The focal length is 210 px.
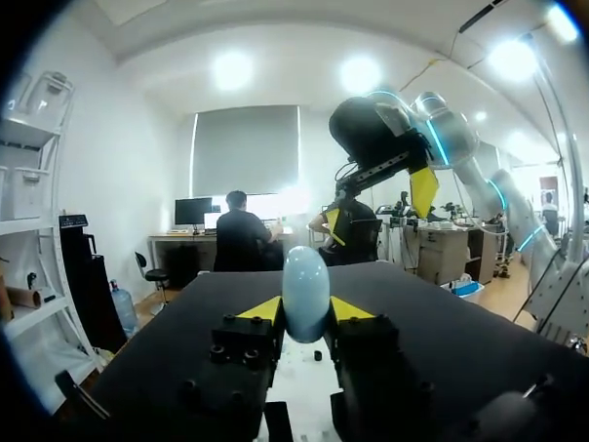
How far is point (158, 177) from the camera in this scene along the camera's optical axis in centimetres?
216.0

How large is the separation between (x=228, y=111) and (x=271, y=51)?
1337mm

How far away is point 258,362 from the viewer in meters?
0.061

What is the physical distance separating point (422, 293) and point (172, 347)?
0.526m

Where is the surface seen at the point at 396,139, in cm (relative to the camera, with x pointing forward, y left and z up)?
(20.2, -11.6, 9.5)

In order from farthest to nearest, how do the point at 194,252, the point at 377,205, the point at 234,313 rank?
the point at 377,205
the point at 194,252
the point at 234,313

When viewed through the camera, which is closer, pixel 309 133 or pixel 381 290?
pixel 381 290

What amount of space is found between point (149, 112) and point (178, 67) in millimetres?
721

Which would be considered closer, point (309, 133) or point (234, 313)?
point (234, 313)

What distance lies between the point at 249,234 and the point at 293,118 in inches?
73.04

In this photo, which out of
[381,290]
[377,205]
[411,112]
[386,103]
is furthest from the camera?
[377,205]

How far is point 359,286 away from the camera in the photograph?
50.0 centimetres

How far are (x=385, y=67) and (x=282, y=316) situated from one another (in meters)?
2.491

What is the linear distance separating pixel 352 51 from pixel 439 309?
2154mm

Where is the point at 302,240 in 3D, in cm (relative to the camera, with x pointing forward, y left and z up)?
(270.4, -10.9, -25.7)

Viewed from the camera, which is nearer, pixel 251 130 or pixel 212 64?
pixel 212 64

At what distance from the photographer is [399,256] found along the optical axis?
218.2 centimetres

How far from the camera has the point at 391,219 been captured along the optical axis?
7.339ft

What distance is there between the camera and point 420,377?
15.8cm

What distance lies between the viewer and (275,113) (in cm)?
261.6

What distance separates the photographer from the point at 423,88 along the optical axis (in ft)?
6.019

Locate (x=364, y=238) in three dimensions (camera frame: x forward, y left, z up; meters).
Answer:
(1.700, -0.601, -0.152)

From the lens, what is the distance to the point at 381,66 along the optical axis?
1.602 meters
